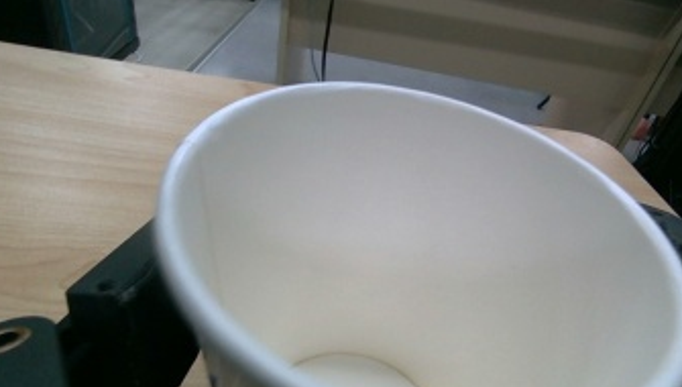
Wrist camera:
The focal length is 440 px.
<question>the depth at pixel (94, 347)?
A) 6.6 cm
B) 4.2 cm</question>
<answer>A)</answer>
<question>depth of the single paper cup at (430, 288)
A) 10.3 cm
B) 19.0 cm</question>
<answer>A)</answer>
<question>What depth would a depth sensor at the camera report for pixel (281, 31)?
A) 68.4 cm
B) 34.5 cm
C) 17.4 cm
D) 135.8 cm</question>
<answer>D)</answer>
<question>Determine the distance from the single paper cup at (430, 288) to pixel (281, 31).
A) 137.0 cm
B) 72.4 cm</question>
<answer>A)</answer>
<question>i need the depth for pixel (485, 339)
A) 15.6 cm
B) 9.4 cm</question>
<answer>B)</answer>
<question>For this image, determine the depth of pixel (11, 41).
A) 118.9 cm
B) 219.6 cm</question>
<answer>A)</answer>
<question>Check: pixel (674, 235) nearer than 4.2 cm to camera?
A) No
B) Yes</question>
<answer>A)</answer>
<question>how far is pixel (573, 78) from pixel (11, 41) in real life
A) 62.8 cm
B) 158.9 cm
C) 39.5 cm
D) 99.9 cm</question>
<answer>B)</answer>
